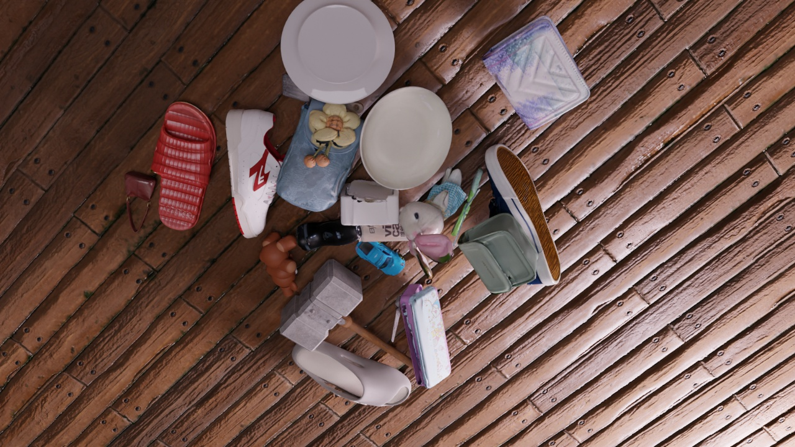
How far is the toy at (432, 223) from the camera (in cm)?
100.2
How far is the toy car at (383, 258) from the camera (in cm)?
110.9
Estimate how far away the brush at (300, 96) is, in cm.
100.6
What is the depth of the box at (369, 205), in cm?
102.6
